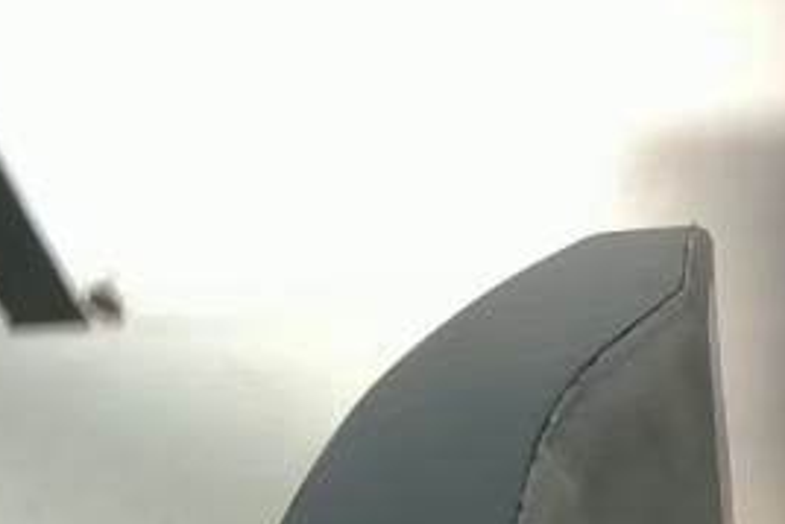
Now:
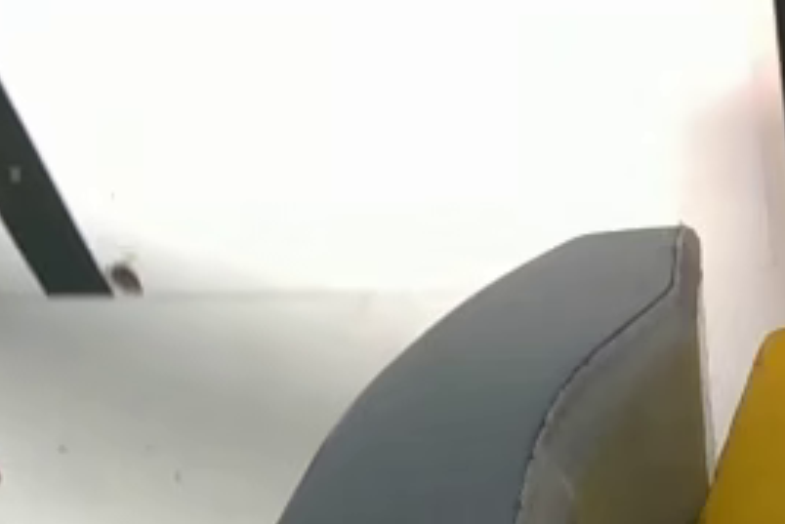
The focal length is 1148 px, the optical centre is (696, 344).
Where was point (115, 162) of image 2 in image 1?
[91, 165]
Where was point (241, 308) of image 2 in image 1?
[242, 335]
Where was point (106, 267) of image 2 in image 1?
[82, 293]
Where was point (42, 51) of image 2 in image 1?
[1, 32]
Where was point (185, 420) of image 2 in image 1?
[176, 469]
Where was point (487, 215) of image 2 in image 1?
[538, 209]
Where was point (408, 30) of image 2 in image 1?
out of view
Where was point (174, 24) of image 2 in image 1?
out of view
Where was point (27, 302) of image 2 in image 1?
out of view
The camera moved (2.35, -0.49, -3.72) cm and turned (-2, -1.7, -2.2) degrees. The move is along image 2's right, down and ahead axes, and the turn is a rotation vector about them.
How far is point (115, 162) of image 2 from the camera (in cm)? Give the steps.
Same point in image 1: (91, 165)
Lens distortion: small
With the camera's turn undone = (91, 165) rotated by (2, 1.7, 2.2) degrees = (138, 104)
Shift in y = 104 − 162 = -58 px
Pixels from centre = 104 − 344 = -240 px
Depth = (focal length × move down − pixels from centre × move ahead) / shift = (1148 × (-0.49) − (-240) × (-3.72)) / (-58) = (-562.52 − 892.8) / (-58) = -1455.32 / (-58) = 25.1 cm
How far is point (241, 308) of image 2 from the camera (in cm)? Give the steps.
Same point in image 1: (242, 335)
Lens distortion: small
With the camera's turn undone = (242, 335) rotated by (2, 1.7, 2.2) degrees = (282, 279)
Shift in x = 282 − 241 = 41 px
Pixels from centre = 282 − 696 = -414 px
Depth = (focal length × move right − pixels from centre × move ahead) / shift = (1148 × 2.35 − (-414) × (-3.72)) / 41 = (2697.8 − 1540.08) / 41 = 1157.72 / 41 = 28.2 cm
